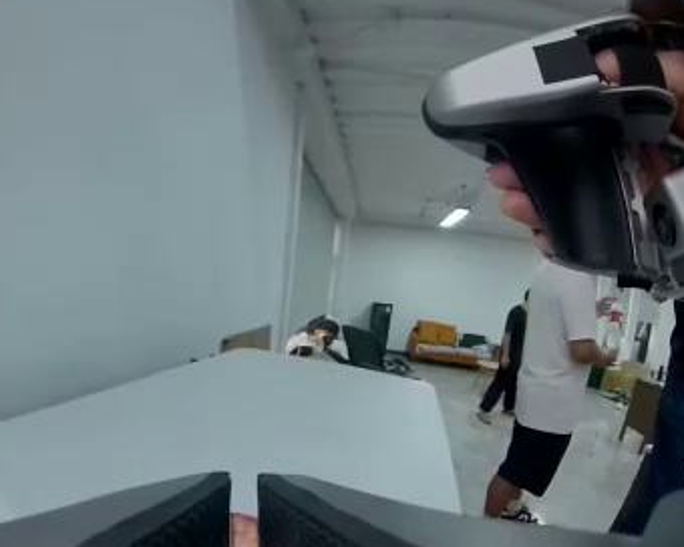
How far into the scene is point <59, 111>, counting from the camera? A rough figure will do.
40 centimetres
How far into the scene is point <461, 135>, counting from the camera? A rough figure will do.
15 centimetres
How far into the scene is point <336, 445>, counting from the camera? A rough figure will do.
43 centimetres
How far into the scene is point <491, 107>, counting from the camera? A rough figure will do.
13 centimetres
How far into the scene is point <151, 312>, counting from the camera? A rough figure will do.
74 centimetres
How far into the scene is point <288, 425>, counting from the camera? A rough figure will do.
47 centimetres
